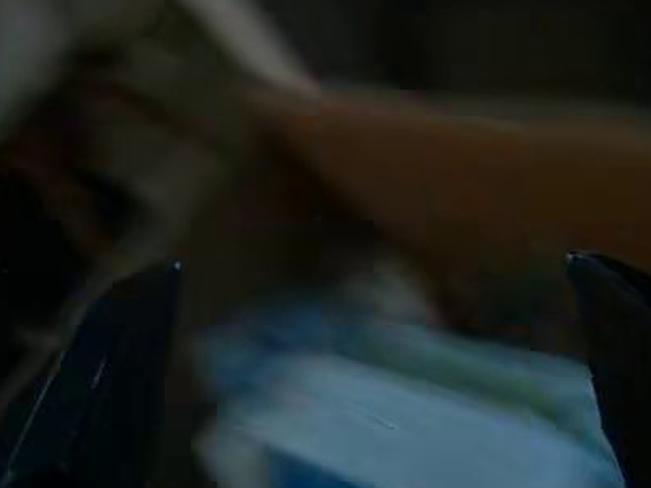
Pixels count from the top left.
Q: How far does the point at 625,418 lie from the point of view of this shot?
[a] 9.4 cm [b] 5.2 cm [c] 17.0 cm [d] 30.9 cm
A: [a] 9.4 cm
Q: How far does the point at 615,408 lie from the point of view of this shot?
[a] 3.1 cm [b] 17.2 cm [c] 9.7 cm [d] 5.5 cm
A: [c] 9.7 cm
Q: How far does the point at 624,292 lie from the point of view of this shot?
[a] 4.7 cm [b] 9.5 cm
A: [b] 9.5 cm
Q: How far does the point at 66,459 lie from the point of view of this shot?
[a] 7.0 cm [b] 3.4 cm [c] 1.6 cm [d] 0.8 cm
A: [a] 7.0 cm
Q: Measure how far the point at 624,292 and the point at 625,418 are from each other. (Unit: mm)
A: 17 mm
